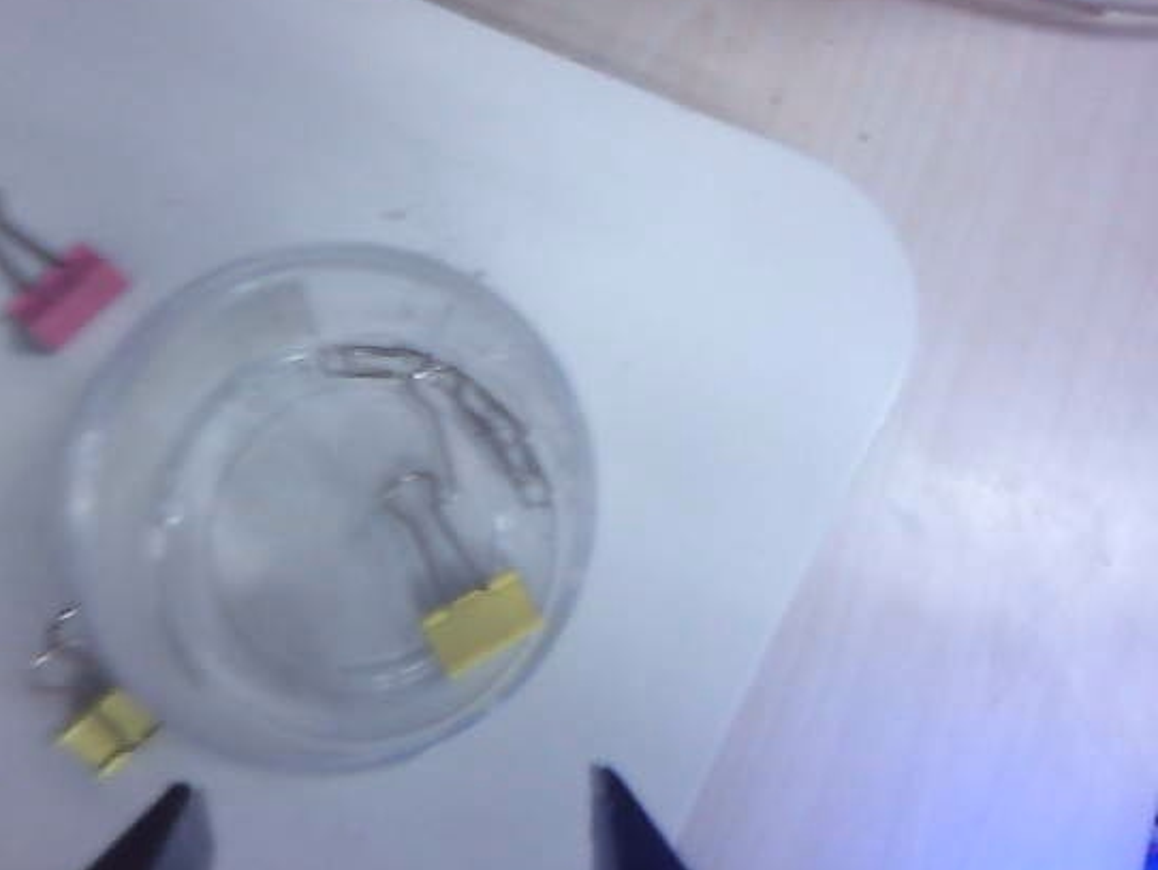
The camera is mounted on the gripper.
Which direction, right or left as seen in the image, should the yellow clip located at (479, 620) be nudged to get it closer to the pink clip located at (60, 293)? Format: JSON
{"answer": "left"}

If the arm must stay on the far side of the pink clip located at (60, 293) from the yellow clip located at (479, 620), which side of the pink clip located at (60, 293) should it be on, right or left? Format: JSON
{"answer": "left"}

